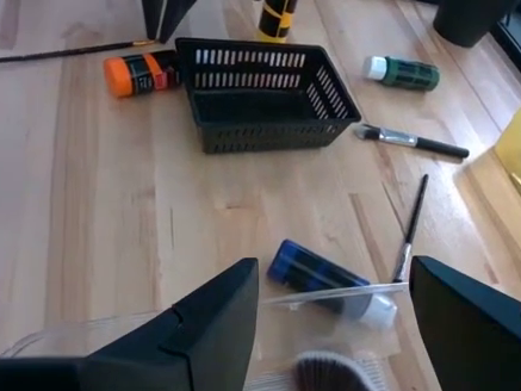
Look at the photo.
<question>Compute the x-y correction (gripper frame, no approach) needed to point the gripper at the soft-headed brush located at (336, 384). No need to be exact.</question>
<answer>1 centimeter to the right and 14 centimeters down</answer>
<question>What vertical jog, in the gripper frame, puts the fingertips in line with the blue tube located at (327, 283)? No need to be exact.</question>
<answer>9 centimeters down</answer>
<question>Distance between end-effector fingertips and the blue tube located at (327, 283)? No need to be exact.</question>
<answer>Approximately 18 centimeters</answer>
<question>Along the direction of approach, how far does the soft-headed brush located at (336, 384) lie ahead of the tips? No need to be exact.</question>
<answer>Approximately 11 centimeters</answer>
